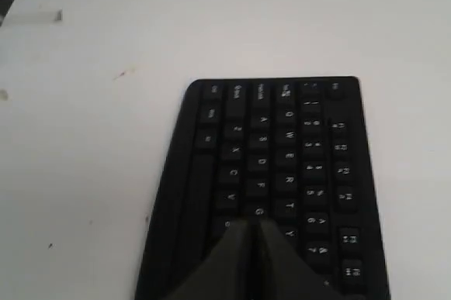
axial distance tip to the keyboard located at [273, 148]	158 millimeters
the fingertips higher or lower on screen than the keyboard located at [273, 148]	lower
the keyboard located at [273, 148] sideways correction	19 millimeters right
